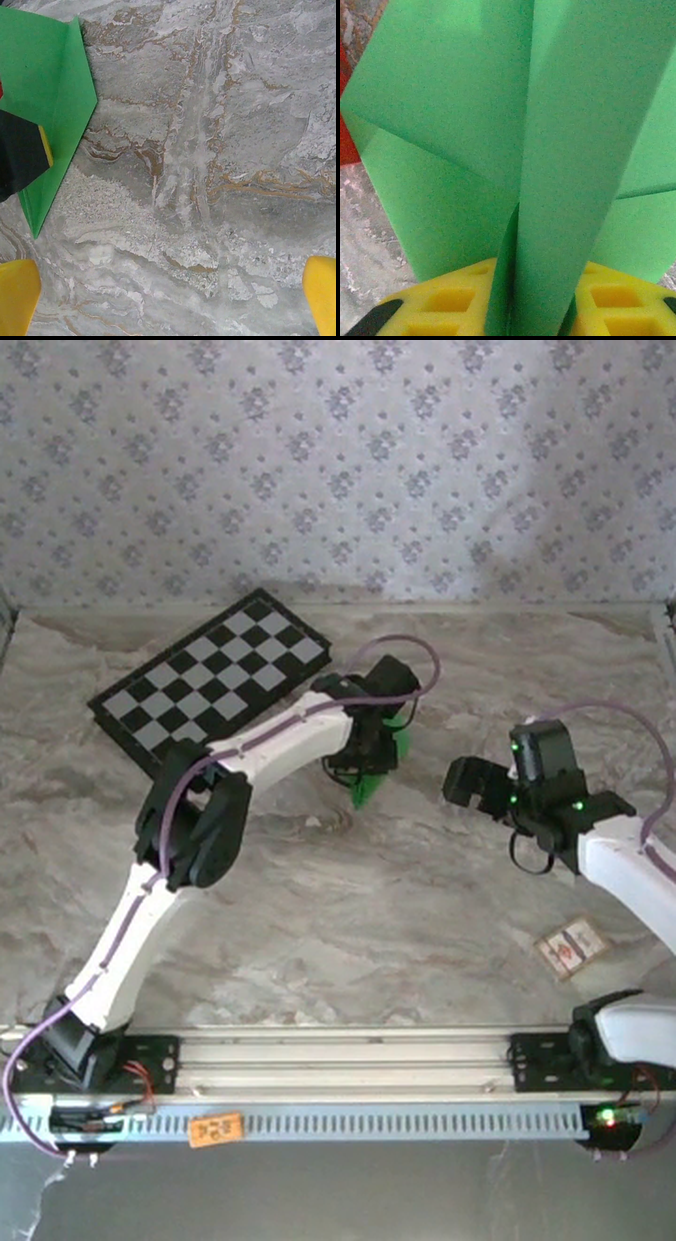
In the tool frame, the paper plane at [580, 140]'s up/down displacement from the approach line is 5.5 cm up.
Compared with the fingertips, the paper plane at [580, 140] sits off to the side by 0.8 cm to the right.
